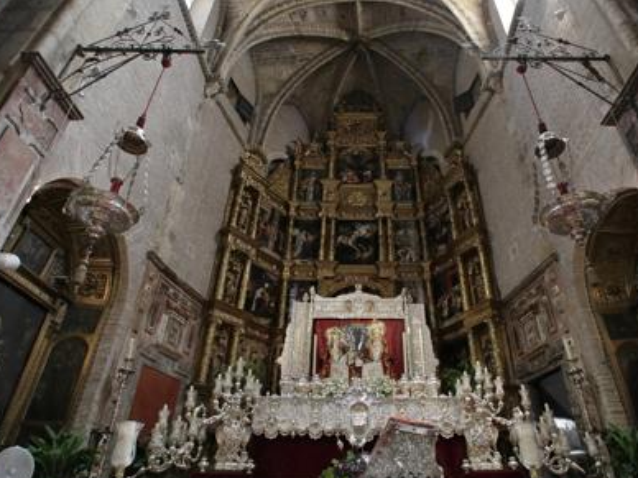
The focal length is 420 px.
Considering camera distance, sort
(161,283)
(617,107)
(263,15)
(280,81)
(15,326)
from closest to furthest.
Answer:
(617,107) < (15,326) < (161,283) < (263,15) < (280,81)

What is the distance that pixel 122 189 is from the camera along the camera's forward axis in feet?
30.3

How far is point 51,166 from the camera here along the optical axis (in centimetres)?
725

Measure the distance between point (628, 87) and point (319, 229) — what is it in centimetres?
1228

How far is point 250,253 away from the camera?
46.2 feet

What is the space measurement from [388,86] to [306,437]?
16.7 metres

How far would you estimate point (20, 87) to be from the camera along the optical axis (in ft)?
17.3

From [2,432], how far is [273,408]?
14.9ft

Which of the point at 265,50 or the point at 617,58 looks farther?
the point at 265,50

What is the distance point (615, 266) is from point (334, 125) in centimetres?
1387

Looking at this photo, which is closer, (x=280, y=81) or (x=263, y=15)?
(x=263, y=15)

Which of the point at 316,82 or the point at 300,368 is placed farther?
the point at 316,82

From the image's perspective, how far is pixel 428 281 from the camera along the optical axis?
14.8 m

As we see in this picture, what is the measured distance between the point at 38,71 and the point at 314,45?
14.7m

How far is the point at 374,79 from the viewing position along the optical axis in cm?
1940

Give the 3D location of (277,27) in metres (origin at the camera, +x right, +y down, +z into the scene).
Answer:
(-1.58, -8.34, 16.66)

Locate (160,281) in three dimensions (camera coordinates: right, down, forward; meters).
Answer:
(-3.75, 1.02, 10.51)

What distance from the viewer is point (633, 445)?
6.18 metres

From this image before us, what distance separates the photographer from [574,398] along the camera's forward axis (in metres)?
7.79

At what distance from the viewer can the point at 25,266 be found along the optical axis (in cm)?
839

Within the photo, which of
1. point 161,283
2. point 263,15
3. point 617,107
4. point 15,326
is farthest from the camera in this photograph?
point 263,15

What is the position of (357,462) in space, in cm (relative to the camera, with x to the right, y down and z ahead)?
(45, 247, 469)

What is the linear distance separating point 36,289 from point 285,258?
8.20 m
